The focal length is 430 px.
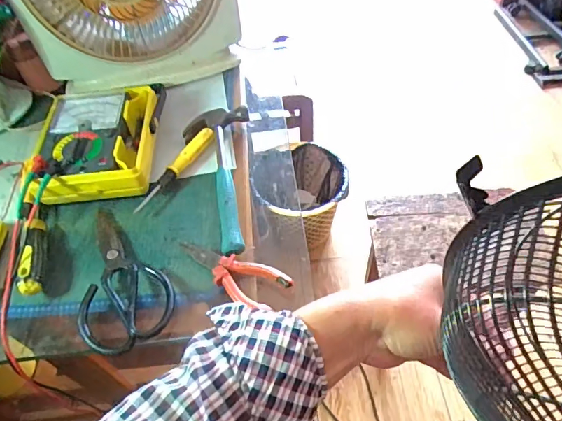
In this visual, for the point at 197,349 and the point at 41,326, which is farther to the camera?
the point at 41,326

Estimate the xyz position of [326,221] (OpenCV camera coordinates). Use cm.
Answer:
(11.6, 2.8, 110.7)

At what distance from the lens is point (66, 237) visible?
1.622 feet

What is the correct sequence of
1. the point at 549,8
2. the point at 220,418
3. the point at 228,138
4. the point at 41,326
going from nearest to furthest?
the point at 220,418
the point at 41,326
the point at 228,138
the point at 549,8

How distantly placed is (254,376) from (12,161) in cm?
42.5

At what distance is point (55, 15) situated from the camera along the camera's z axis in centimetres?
52.2

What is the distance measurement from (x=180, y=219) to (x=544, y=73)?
1387mm

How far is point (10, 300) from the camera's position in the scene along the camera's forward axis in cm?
41.5

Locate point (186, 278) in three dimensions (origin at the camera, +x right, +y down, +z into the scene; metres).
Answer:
(-0.105, 0.076, 0.476)

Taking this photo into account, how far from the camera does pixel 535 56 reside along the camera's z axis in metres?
1.454

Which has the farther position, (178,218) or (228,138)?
(228,138)

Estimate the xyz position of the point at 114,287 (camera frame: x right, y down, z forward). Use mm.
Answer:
(-178, 83, 457)

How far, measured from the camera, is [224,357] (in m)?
0.318

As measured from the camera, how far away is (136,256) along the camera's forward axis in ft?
1.579

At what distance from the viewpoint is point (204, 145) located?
0.561m

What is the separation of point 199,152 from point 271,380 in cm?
33.1

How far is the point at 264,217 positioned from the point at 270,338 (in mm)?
670

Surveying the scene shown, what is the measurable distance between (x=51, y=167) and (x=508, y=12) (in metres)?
1.642

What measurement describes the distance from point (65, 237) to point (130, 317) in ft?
0.466

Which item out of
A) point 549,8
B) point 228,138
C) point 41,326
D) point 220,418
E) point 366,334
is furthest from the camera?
point 549,8

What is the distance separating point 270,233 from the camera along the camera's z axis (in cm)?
99.4

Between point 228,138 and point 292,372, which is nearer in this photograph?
point 292,372

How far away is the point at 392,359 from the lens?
13.60 inches
